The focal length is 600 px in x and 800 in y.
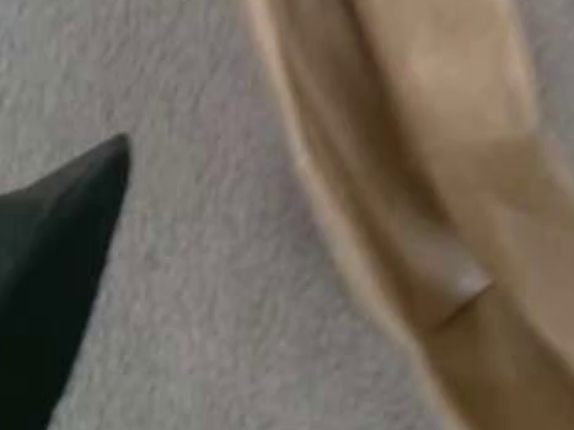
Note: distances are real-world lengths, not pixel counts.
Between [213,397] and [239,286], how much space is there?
0.105 ft

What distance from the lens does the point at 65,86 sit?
251 millimetres

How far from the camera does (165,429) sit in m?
0.231

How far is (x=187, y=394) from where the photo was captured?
0.761ft

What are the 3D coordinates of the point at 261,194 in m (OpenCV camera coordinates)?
(-0.010, -0.006, 0.237)

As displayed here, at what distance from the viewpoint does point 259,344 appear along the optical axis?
23.1cm

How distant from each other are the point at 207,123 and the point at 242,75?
0.020m

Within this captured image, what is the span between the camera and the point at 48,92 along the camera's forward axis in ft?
0.824

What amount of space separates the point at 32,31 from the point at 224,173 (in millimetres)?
96

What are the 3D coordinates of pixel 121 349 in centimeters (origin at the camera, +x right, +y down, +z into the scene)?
(-6.3, 3.8, 23.6)

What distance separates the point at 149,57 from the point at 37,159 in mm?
54

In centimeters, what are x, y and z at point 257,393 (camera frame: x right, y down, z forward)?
(-1.0, 5.0, 22.9)

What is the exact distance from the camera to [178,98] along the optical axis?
0.245 metres

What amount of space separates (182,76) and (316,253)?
0.253ft

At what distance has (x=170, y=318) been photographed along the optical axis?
9.27 inches

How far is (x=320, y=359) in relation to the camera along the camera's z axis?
0.228m

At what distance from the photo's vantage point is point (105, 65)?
0.819ft
